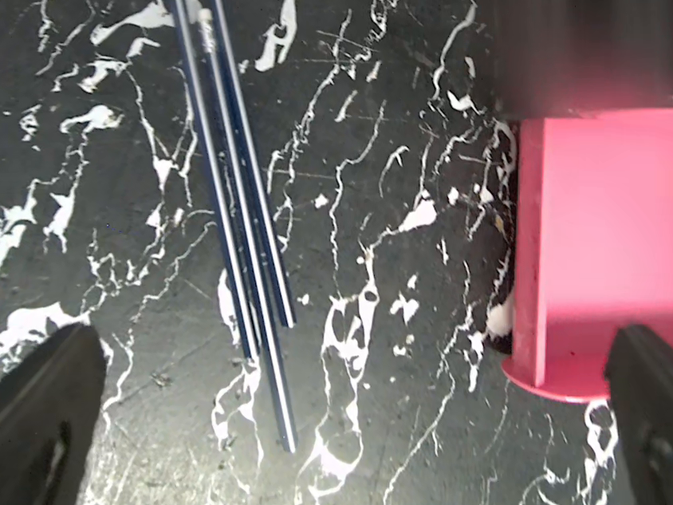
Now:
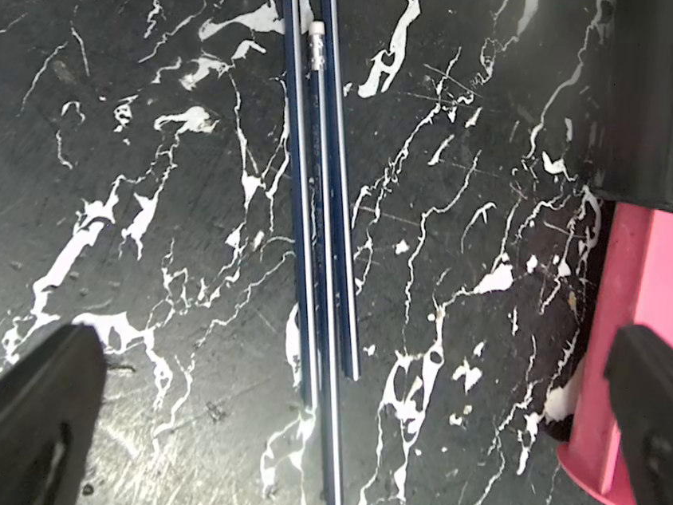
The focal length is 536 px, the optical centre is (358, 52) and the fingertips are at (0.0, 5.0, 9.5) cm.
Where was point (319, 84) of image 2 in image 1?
[213, 66]
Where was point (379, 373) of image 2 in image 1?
[317, 319]
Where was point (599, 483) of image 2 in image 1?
[534, 378]
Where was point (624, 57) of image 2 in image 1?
out of view
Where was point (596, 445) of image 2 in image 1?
[529, 345]
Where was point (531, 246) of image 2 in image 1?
[450, 180]
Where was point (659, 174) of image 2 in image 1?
[543, 86]
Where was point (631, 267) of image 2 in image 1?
[537, 179]
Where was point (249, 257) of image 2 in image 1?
[172, 233]
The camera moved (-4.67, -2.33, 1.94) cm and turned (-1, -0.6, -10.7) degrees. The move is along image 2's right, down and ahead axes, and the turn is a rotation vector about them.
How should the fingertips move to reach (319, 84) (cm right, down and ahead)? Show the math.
In image 1: (213, 66)
Lens distortion: small
With the camera's turn undone = (213, 66) rotated by (1, 0.6, 10.7) degrees = (220, 30)
Parallax in x = 220 - 319 = -99 px
Pixels from centre = 220 - 358 = -138 px
Depth = (focal length * move right - pixels from centre * move ahead) / parallax = (536 * (-4.67) - (-138) * 1.94) / (-99) = (-2503.12 - (-267.72)) / (-99) = -2235.4 / (-99) = 22.6 cm
Right of the camera = (x - centre x) * depth / focal length = (319 - 358) * 22.6 / 536 = -1.6 cm
Down from the camera = (y - centre y) * depth / focal length = (84 - 52) * 22.6 / 536 = 1.3 cm
Offset = (right, down, depth) - fingertips = (-1.6, 1.3, 22.6) - (0.0, 5.0, 9.5) = (-1.6, -3.7, 13.1) cm
Would closing now pinch that exact spot? no
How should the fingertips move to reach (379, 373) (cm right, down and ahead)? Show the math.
In image 1: (317, 319)
Lens distortion: small
With the camera's turn undone = (317, 319) rotated by (1, 0.6, 10.7) degrees = (275, 296)
Parallax in x = 275 - 379 = -104 px
Pixels from centre = 275 - 358 = -83 px
Depth = (focal length * move right - pixels from centre * move ahead) / parallax = (536 * (-4.67) - (-83) * 1.94) / (-104) = (-2503.12 - (-161.02)) / (-104) = -2342.1 / (-104) = 22.5 cm
Right of the camera ≈ 0.9 cm
Down from the camera ≈ 12.6 cm
Offset = (right, down, depth) - fingertips = (0.9, 12.6, 22.5) - (0.0, 5.0, 9.5) = (0.9, 7.6, 13.0) cm
Would closing now pinch that exact spot? no
